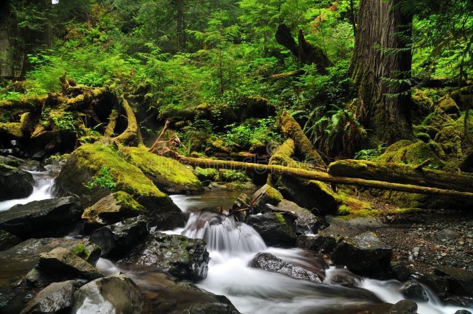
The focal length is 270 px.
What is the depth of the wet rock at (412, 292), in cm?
376.4
